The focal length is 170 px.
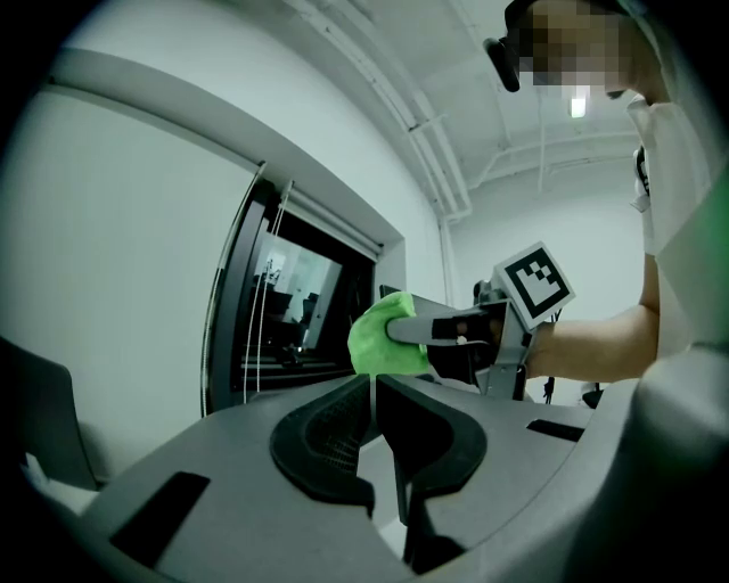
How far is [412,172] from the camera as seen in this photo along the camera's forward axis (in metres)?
1.638

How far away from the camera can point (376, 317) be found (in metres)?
0.203

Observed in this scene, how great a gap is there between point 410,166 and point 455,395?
206.7cm

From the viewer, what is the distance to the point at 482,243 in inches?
79.39

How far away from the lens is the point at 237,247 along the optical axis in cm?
51.9

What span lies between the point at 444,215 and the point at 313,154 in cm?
200.6

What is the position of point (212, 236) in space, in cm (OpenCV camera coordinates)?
(-47.1, -16.1, 39.6)

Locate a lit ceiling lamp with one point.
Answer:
[579, 105]

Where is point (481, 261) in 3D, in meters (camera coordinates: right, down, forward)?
(1.426, -0.368, 1.978)

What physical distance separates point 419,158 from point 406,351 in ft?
6.165

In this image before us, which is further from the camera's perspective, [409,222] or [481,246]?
[481,246]

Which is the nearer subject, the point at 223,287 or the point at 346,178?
the point at 223,287

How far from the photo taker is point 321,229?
81.3cm

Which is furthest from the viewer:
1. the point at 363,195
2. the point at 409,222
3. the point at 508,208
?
the point at 508,208

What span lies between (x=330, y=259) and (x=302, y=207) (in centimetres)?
37.4

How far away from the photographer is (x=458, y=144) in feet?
5.427

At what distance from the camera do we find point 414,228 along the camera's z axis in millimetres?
1291

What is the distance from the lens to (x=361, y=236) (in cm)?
102.5
